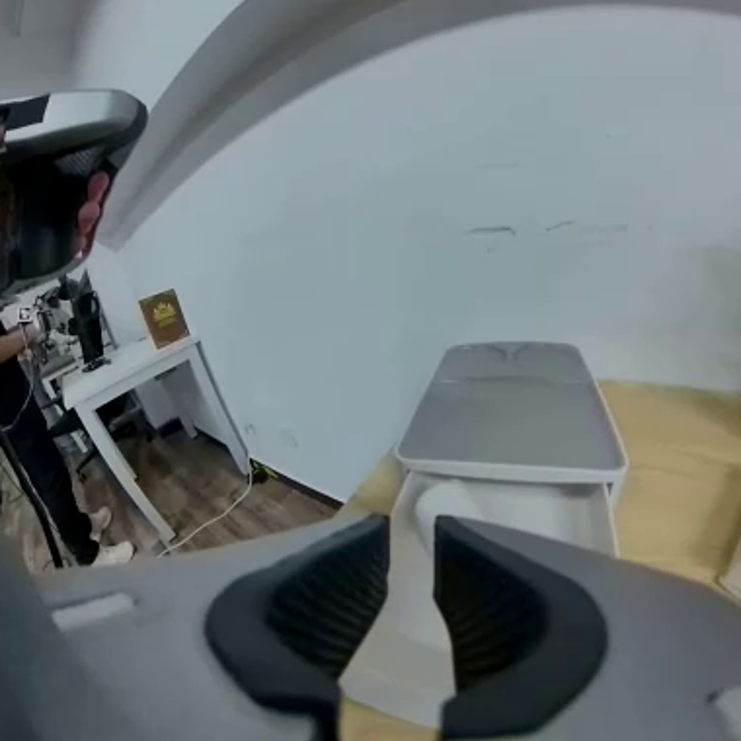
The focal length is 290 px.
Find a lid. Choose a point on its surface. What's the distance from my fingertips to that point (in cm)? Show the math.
Where the fingertips would meet: pixel (394, 508), depth ≈ 10.7 cm
Lid: pixel (521, 412), depth ≈ 29.2 cm
Forward = object depth − fingertip depth = 29.2 − 10.7 = 18.5 cm
Right of the fingertips ≈ 11.9 cm
Down from the fingertips ≈ -1.0 cm
Straight-line distance = √(forward² + right² + down²) = √(18.5² + 11.9² + (-1.0)²) = 22.0 cm
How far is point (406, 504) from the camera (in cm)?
23.6
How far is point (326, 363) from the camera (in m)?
0.79
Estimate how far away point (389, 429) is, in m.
0.79
